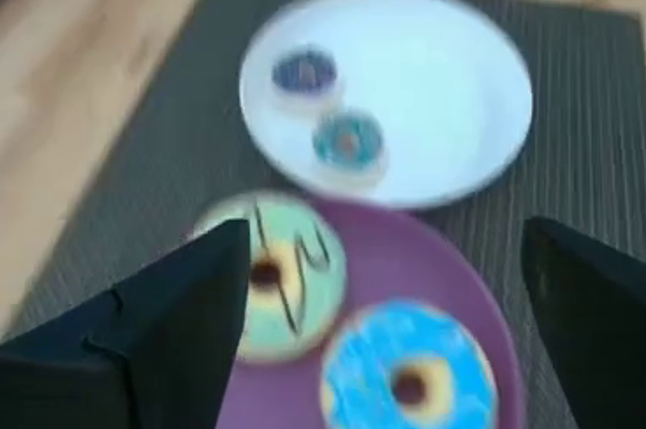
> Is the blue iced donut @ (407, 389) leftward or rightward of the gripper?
right
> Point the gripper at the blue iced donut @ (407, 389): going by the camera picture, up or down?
down
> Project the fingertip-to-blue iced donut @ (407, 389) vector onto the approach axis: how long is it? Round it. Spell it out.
five inches
